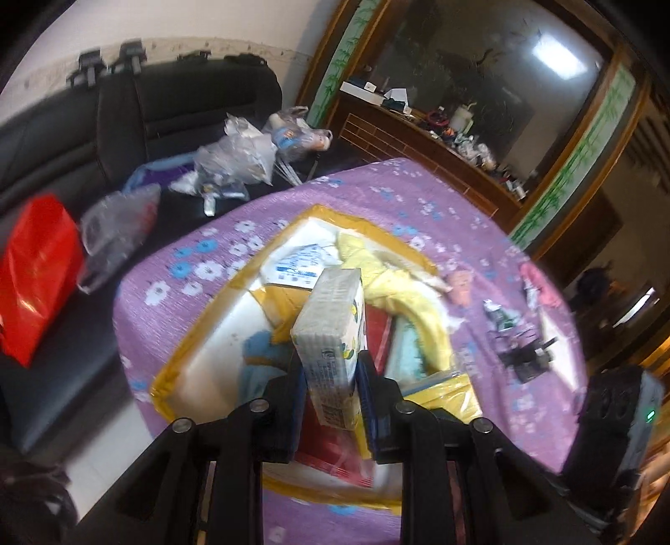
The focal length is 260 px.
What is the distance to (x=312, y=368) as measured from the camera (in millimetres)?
100

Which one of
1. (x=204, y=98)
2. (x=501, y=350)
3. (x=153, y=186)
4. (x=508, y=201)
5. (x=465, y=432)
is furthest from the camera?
(x=508, y=201)

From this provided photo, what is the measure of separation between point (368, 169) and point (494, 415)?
0.54 m

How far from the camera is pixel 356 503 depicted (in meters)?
0.12

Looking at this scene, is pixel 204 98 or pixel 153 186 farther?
pixel 204 98

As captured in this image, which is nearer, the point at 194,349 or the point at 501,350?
the point at 194,349

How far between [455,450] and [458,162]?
4.557ft

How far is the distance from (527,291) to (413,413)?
0.66m

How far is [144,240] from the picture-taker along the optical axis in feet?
1.92

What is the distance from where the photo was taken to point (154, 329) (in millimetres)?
179

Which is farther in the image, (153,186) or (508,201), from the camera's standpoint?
(508,201)

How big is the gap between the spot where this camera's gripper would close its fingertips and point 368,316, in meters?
0.11

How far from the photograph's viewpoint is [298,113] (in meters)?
1.07

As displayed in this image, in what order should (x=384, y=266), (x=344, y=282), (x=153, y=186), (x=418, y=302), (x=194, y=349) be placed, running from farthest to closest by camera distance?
1. (x=153, y=186)
2. (x=384, y=266)
3. (x=418, y=302)
4. (x=194, y=349)
5. (x=344, y=282)

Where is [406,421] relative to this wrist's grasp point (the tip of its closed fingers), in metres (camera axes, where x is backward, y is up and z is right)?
(0.063, -0.005, 0.023)

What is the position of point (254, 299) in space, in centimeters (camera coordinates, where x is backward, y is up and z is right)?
(-23.1, -0.9, -7.1)

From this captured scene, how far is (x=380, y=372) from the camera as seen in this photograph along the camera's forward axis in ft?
0.64

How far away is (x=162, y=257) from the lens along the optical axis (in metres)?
0.22

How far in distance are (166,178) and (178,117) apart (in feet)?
0.90

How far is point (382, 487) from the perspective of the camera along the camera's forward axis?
0.15m

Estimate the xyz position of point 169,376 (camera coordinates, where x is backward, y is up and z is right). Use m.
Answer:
(-0.129, -0.053, -0.099)

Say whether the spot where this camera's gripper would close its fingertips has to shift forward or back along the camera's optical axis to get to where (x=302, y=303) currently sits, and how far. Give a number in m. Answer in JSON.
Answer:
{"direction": "forward", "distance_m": 0.070}

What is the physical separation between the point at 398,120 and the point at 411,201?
919mm

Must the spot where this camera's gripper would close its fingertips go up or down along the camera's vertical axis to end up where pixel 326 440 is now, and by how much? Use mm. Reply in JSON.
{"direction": "down", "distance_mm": 71}

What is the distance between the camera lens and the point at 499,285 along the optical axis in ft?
1.58

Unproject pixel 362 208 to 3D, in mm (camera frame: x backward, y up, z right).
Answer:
(-388, 127, 50)

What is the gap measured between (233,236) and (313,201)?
14.4 centimetres
